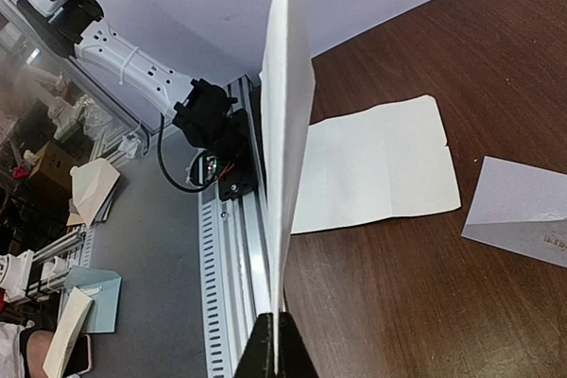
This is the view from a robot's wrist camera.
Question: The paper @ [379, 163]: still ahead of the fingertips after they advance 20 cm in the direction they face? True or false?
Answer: true

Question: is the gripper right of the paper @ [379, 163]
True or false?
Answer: false

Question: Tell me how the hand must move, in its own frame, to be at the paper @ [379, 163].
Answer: right 14.6 cm, down 8.9 cm, forward 31.6 cm

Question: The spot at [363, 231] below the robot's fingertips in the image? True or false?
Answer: false

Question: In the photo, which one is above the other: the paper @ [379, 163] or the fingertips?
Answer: the paper @ [379, 163]

